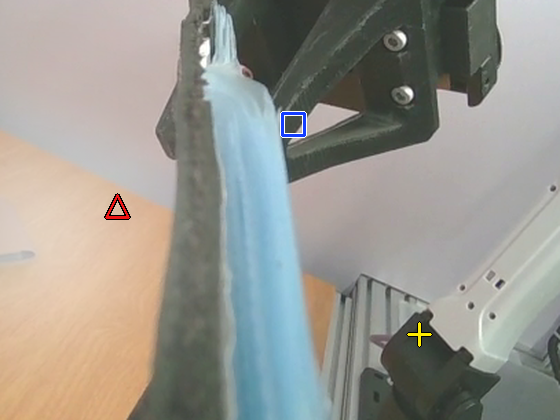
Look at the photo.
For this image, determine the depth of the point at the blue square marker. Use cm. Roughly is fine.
16
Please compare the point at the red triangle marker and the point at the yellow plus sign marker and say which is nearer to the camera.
point at the yellow plus sign marker
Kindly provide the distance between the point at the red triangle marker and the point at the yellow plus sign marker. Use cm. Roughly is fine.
44
